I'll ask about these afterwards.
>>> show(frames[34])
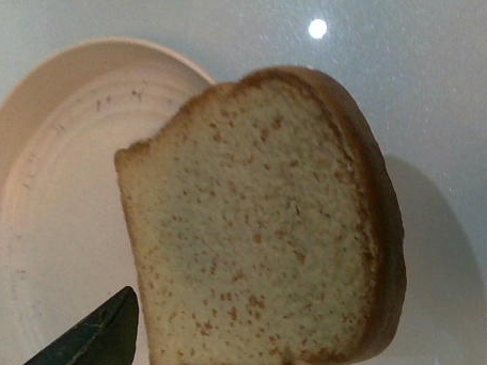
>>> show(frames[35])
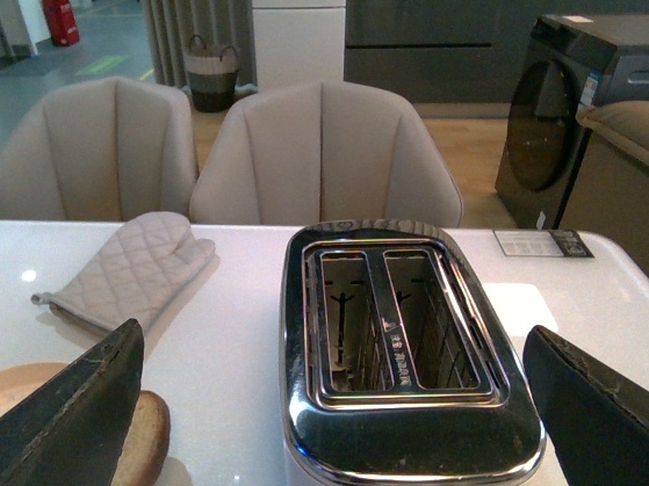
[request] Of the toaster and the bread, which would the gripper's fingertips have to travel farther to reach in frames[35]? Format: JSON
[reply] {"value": "bread"}
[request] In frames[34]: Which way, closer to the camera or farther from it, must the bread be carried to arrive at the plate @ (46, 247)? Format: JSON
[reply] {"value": "farther"}
